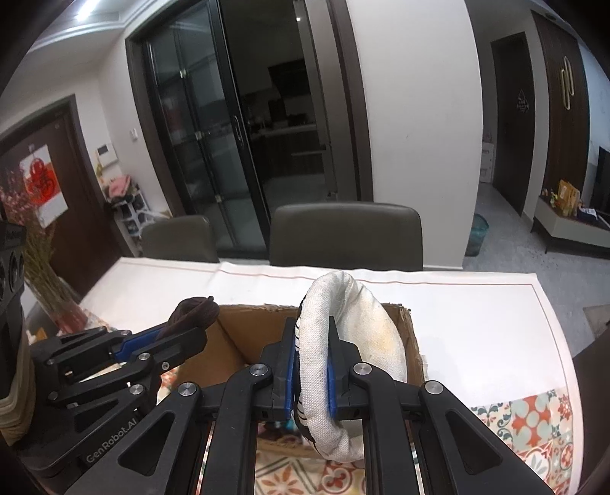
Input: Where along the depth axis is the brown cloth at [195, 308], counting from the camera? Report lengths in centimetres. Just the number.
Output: 13.9
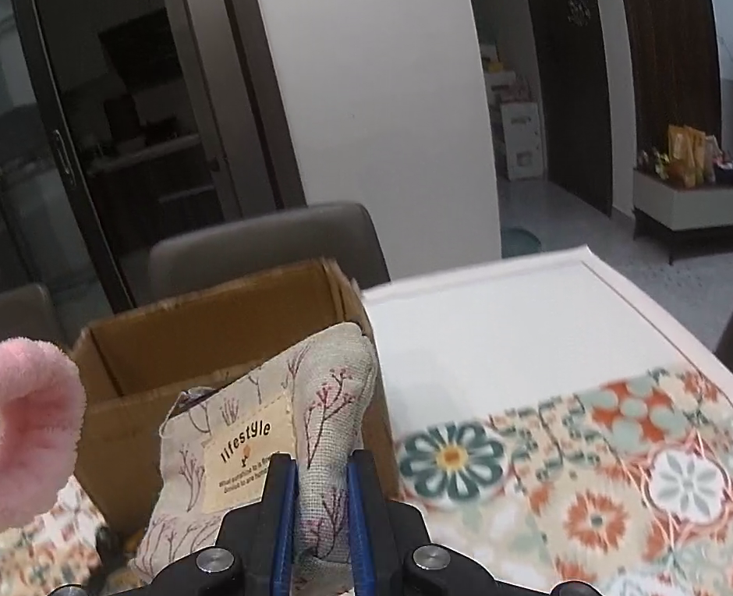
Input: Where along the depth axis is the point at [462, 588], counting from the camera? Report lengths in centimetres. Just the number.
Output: 6.7
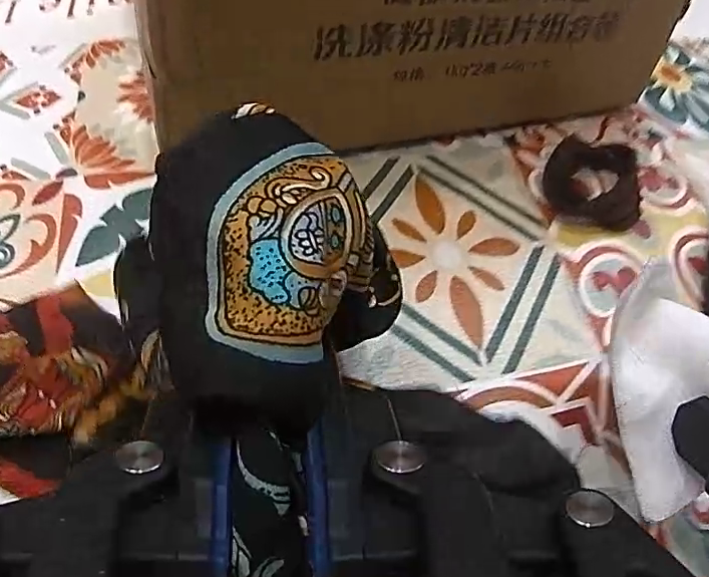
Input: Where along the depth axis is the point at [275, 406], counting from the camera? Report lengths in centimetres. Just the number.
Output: 9.1
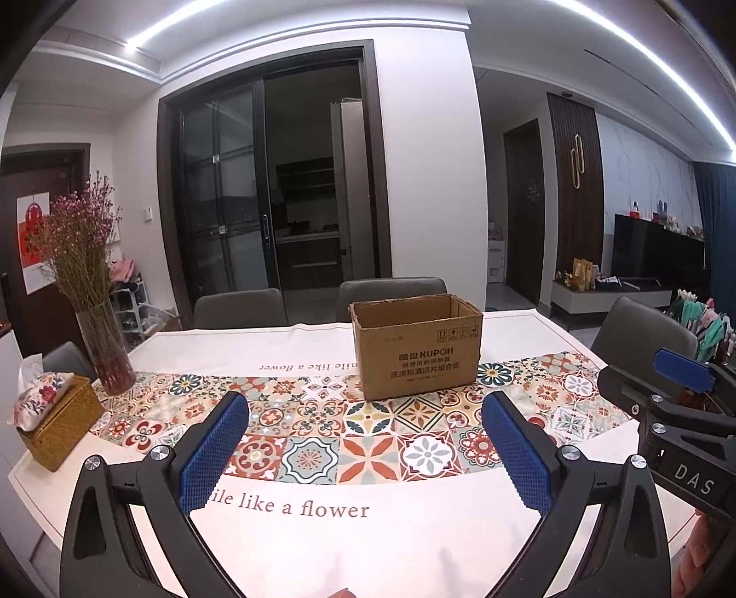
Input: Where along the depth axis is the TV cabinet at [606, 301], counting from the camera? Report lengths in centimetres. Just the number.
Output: 197.5
